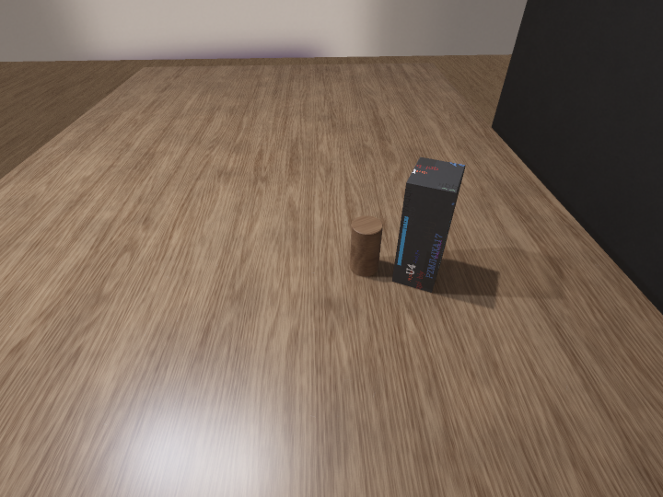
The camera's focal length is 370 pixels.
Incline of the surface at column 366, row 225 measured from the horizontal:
0°
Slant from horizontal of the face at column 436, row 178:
0°
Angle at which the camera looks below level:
40°
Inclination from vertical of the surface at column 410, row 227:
0°
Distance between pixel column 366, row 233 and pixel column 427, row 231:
59 mm
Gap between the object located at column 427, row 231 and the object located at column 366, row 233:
19 mm
